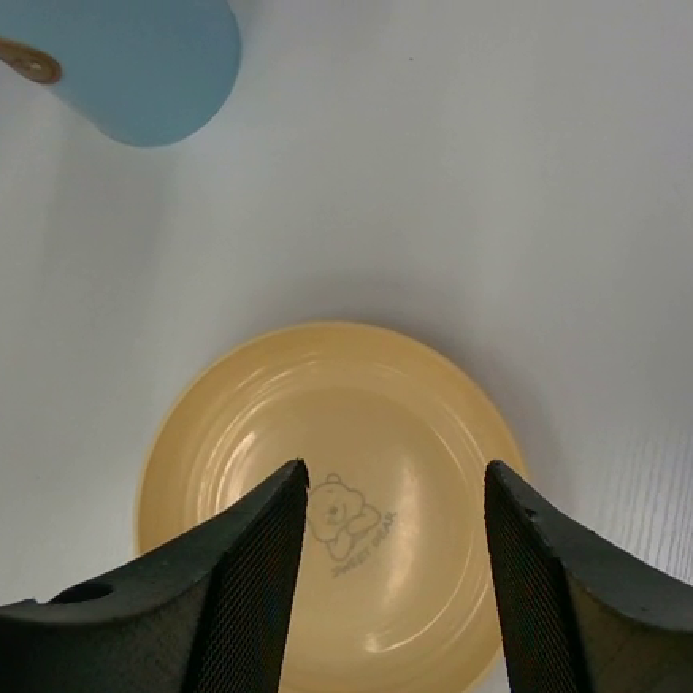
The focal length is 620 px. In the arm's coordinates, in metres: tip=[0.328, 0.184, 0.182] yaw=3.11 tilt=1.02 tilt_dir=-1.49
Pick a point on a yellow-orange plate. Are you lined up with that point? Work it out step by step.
Yellow-orange plate: at (395, 432)
Where the gripper would land, going straight down: (455, 470)
Error right in the image ≈ -0.030 m
Error up in the image ≈ 0.019 m
Image right, in the arm's axes = (cos(yaw), sin(yaw)) = (cos(3.11), sin(3.11)) = (-1.000, 0.032)
Image up, in the arm's axes = (-sin(yaw), cos(yaw)) = (-0.032, -1.000)
Move = error right × image right + error up × image up = -0.030 × (-1.000, 0.032) + 0.019 × (-0.032, -1.000) = (0.029, -0.020) m
Target = tip + move = (0.328, 0.184) + (0.029, -0.020) = (0.357, 0.164) m
Distance to move = √(0.029² + (-0.020)²) = 0.035 m
Lined up (within 0.02 m)? 0.035 ≥ 0.02, so no
